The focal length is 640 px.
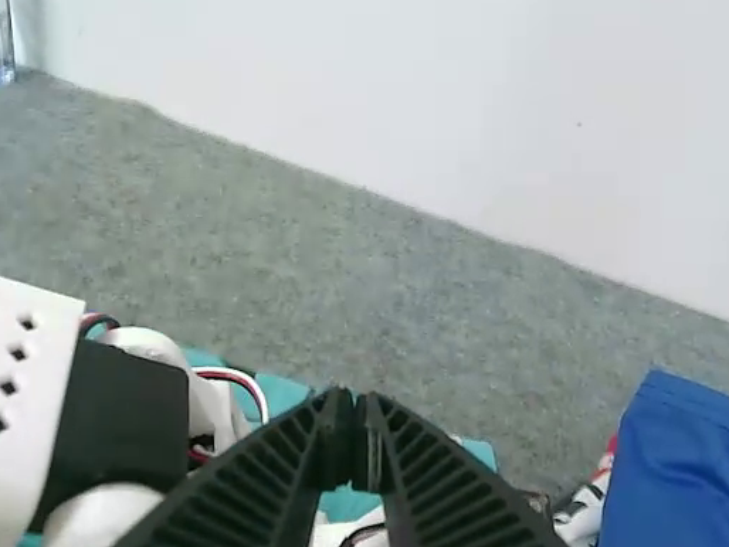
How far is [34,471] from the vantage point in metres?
0.12

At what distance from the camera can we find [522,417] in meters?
0.42

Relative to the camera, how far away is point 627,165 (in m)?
0.53

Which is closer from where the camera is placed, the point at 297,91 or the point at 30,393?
the point at 30,393

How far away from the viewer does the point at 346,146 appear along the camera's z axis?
0.62 meters

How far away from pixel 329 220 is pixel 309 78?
131mm

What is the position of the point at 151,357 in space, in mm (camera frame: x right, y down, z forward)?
(-51, 20, 156)

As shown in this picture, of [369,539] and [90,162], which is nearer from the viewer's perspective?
[369,539]

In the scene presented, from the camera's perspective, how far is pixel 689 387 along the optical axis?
34.4 centimetres

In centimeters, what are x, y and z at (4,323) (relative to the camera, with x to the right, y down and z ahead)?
(-7.5, 1.1, 13.8)

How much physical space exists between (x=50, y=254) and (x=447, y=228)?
33.3 cm

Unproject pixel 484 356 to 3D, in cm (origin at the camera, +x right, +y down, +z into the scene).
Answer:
(8.9, 6.2, 47.0)

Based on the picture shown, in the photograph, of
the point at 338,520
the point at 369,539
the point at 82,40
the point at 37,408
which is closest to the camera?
the point at 37,408

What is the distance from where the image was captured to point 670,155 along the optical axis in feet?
1.69

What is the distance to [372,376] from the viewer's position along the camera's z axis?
43.1 cm

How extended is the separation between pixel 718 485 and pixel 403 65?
0.40m

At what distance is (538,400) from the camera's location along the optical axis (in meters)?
0.44

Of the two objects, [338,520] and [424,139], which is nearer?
[338,520]

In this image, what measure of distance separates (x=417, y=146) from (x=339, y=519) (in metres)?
0.36

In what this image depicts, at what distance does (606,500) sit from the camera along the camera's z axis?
304mm

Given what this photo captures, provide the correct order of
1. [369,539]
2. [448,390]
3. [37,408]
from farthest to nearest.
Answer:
[448,390] > [369,539] > [37,408]

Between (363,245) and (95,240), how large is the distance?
0.688 ft

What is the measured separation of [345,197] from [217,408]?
463 mm
